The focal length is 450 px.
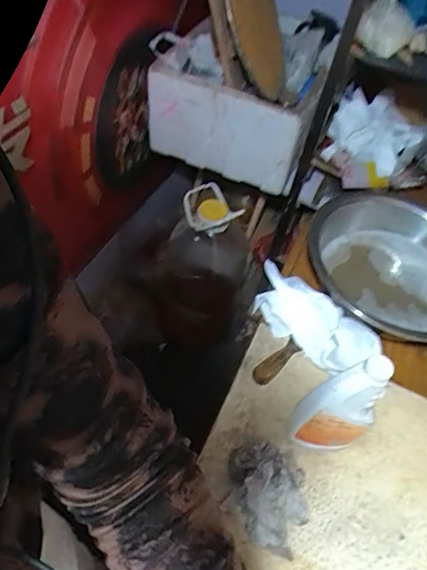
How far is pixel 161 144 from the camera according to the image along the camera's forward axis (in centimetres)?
134.8

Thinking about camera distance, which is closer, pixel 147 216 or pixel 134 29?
pixel 134 29

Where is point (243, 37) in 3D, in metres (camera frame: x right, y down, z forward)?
(0.074, -0.609, 1.111)

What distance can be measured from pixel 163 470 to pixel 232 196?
47.71 inches

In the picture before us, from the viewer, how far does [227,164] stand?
127.6cm

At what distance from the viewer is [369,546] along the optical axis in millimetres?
578

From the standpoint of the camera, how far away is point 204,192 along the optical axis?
1307mm

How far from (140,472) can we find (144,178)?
1.388m

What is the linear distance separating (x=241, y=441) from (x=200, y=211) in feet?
2.495

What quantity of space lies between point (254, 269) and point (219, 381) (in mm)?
448

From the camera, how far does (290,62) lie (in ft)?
4.283

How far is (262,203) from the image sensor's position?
1747 mm

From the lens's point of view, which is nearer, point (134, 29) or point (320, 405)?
point (320, 405)

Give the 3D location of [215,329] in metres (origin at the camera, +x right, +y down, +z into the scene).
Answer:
(0.007, 0.159, 1.608)

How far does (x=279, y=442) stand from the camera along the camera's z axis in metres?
0.644

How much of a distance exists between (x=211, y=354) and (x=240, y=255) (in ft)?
1.320

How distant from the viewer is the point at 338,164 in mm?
1298

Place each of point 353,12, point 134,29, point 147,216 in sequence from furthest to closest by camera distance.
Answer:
point 147,216 > point 134,29 > point 353,12

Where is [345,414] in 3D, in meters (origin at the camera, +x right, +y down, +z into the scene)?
(0.157, 0.154, 0.537)

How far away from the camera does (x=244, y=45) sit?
3.672 ft

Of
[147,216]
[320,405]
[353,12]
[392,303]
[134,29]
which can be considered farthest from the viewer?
[147,216]

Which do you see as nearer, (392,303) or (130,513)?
(130,513)

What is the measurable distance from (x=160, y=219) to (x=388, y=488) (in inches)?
47.21
